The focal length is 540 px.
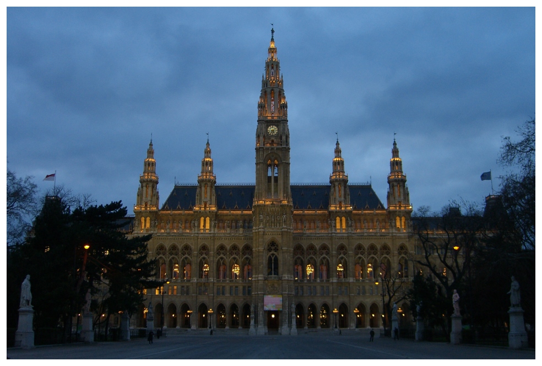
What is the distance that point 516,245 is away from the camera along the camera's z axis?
4697 cm

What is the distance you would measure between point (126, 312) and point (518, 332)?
130 ft

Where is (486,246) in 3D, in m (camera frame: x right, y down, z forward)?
(20.00, 5.85, 50.53)

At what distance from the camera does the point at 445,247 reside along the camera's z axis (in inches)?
2083

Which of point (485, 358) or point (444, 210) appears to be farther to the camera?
point (444, 210)

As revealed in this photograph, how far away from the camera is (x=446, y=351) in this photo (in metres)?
35.8

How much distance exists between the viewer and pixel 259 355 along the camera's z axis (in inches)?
1272

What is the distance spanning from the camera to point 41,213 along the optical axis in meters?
54.7

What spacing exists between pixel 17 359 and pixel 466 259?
4059 centimetres

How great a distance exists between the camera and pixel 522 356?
1155 inches

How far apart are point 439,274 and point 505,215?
1144 centimetres

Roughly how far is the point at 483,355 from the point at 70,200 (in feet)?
175

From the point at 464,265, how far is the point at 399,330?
15.4 m

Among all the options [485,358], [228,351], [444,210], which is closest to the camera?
[485,358]

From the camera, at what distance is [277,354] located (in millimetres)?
32875

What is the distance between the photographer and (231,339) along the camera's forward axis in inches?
2680

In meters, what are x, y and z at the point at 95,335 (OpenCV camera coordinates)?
(-19.35, 16.75, 59.91)

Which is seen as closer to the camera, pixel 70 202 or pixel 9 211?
pixel 9 211

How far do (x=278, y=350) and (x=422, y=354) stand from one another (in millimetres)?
10761

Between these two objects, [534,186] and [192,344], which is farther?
[192,344]

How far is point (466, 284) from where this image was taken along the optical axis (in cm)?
5784

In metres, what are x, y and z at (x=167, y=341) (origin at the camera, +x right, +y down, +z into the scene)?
(-11.12, 17.05, 58.66)

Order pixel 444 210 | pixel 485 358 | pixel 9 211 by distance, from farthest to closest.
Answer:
pixel 444 210 → pixel 9 211 → pixel 485 358
